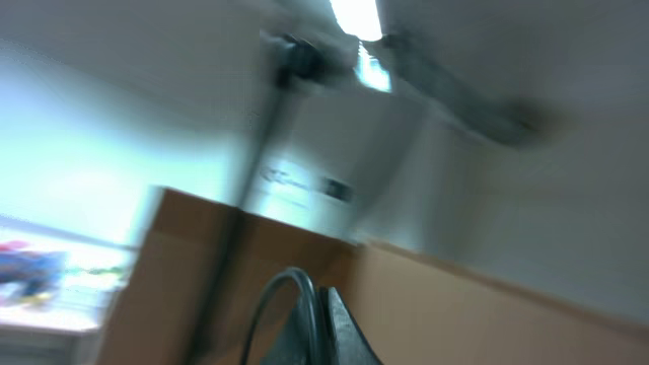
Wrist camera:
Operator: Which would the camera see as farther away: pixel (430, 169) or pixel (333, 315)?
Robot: Pixel (430, 169)
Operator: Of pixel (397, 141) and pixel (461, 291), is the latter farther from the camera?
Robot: No
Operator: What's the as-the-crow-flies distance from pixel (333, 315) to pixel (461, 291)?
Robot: 0.63 m
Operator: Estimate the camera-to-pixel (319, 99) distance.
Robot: 1.80 m
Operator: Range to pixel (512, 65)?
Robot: 1.65 m
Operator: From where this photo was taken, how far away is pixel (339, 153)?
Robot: 1.83 m
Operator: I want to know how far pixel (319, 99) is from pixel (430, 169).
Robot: 0.77 m
